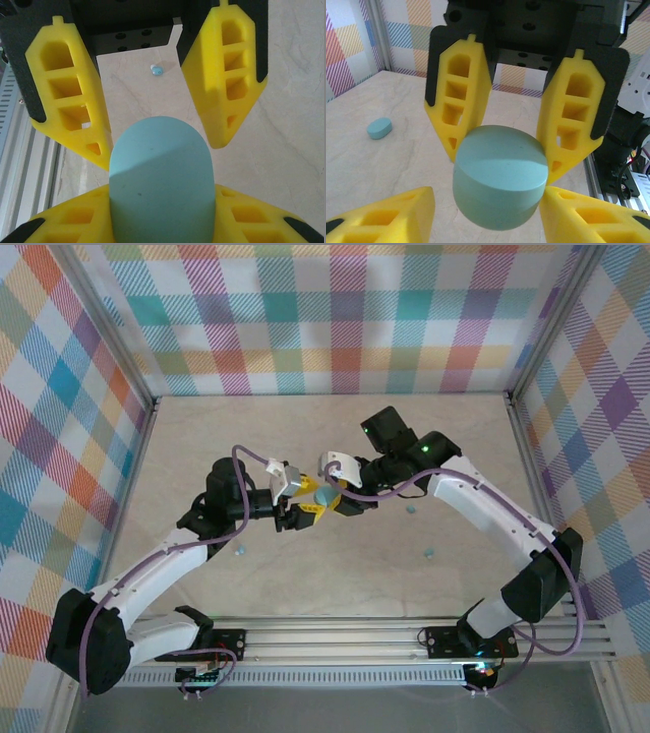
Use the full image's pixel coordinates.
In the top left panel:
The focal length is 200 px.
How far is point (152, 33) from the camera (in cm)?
12.0
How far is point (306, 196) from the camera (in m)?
0.32
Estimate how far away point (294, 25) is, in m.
0.44
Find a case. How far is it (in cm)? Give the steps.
Location: (160, 181)
Opposite edges: (109, 179), (213, 179)
Size in pixels = 213 − 109 = 104 px
Real size ≈ 3.9 cm
Distance from the camera = focal length × real size ÷ size in pixels = 200 × 3.9 ÷ 104 = 7.5 cm
